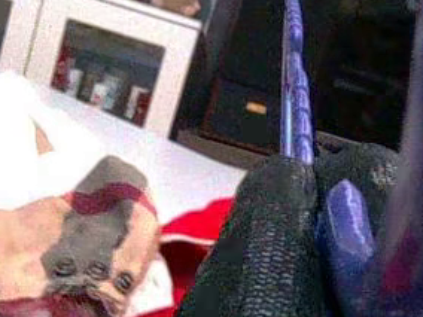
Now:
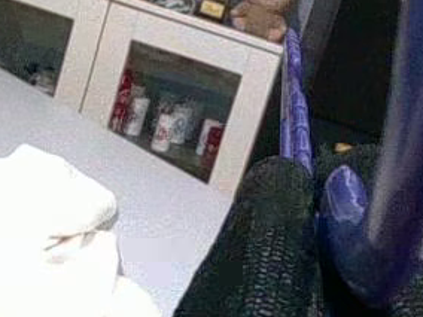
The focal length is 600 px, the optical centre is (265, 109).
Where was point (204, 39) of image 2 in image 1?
[131, 16]
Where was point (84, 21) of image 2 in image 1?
[22, 2]
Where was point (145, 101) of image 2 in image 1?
[78, 72]
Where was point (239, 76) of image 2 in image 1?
[163, 48]
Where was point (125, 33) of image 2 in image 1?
[61, 12]
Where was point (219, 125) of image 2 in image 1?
[146, 91]
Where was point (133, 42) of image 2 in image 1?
[68, 20]
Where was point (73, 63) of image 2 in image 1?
[14, 39]
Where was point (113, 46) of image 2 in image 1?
[50, 24]
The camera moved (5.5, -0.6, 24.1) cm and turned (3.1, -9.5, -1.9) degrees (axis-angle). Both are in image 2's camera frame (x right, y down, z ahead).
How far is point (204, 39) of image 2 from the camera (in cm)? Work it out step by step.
In image 1: (131, 16)
Lens distortion: small
Without the rotation = (131, 16) rotated by (-3.1, 9.5, 1.9) degrees = (236, 48)
Shift in x = 236 - 204 = 32 px
Pixels from centre = 236 - 265 = -29 px
Depth = (focal length * move right - pixels from centre * move ahead) / shift = (600 * 5.5 - (-29) * 24.1) / 32 = (3300 - (-698.9)) / 32 = 3998.9 / 32 = 125.0 cm
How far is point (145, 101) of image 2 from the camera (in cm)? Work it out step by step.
In image 1: (78, 72)
Lens distortion: small
Without the rotation = (78, 72) rotated by (-3.1, 9.5, 1.9) degrees = (184, 101)
Shift in x = 184 - 145 = 39 px
Pixels from centre = 184 - 265 = -81 px
Depth = (focal length * move right - pixels from centre * move ahead) / shift = (600 * 5.5 - (-81) * 24.1) / 39 = (3300 - (-1952.1)) / 39 = 5252.1 / 39 = 134.7 cm
